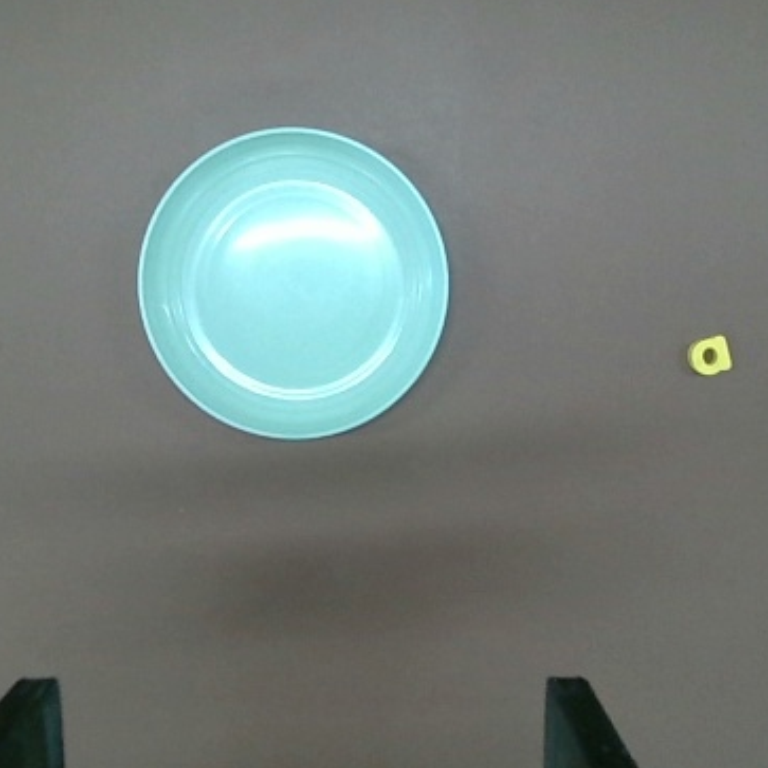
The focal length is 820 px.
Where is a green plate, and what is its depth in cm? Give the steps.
Position in the image: (293, 259)
Endpoints: (138, 284), (447, 284)
Size in the image = 447 - 138 = 309 px
Real size: about 19.7 cm
Distance from the camera = focal length * real size / size in the image = 820 * 19.7 / 309 = 52.3 cm
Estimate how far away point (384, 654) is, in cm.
57.6
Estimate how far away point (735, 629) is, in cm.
57.5
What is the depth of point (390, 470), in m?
0.56
